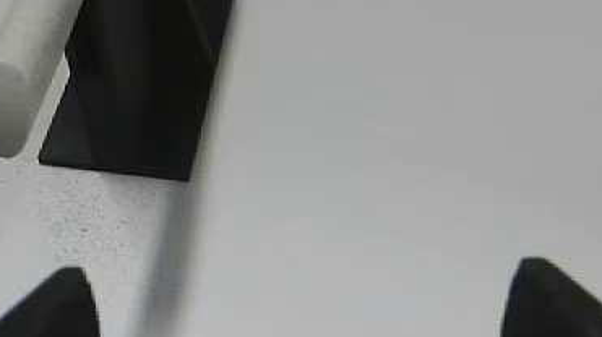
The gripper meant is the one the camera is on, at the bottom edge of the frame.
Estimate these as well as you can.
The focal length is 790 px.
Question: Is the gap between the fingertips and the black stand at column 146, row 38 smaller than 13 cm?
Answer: No.

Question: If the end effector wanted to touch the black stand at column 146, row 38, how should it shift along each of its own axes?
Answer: Left: 7.5 cm, down: 3.6 cm, forward: 29.4 cm.

